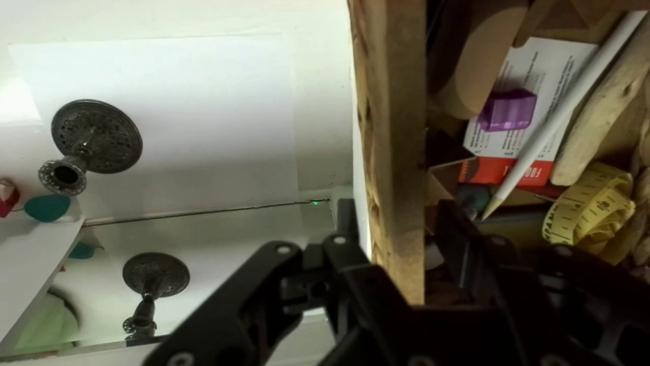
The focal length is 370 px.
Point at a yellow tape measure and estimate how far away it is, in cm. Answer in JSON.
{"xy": [584, 214], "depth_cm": 23.1}
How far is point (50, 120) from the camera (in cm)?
41.7
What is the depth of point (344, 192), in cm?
51.7
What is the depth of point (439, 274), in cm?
28.6
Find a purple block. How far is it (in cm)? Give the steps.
Position in the image: (510, 110)
Endpoints: (506, 91), (509, 130)
Span in pixels = sqrt((509 - 506)**2 + (130 - 91)**2) = 39 px
Actual span ~ 2.1 cm
Distance from the camera = focal length * actual span / span in pixels = 370 * 2.1 / 39 = 19.9 cm
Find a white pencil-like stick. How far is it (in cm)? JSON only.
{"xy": [569, 107], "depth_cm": 20.9}
